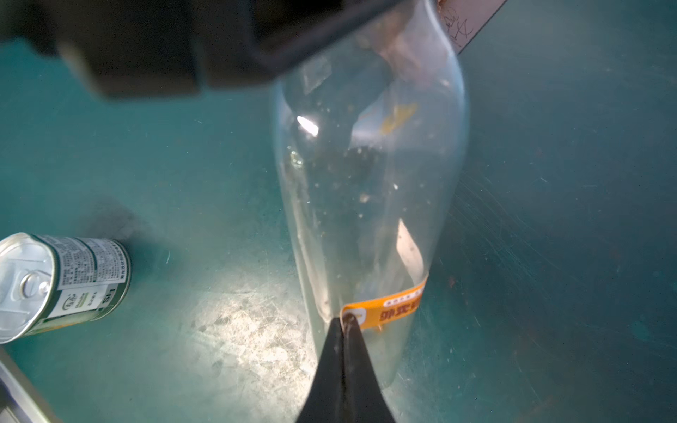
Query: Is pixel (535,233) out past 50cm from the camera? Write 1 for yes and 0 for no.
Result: 0
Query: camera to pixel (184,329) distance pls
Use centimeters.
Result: About 22.9cm
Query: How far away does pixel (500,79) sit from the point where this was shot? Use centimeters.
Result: About 24.7cm
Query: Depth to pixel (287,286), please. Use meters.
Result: About 0.227m
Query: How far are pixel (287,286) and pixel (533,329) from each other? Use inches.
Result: About 8.4in
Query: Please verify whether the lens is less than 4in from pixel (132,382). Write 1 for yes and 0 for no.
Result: 0
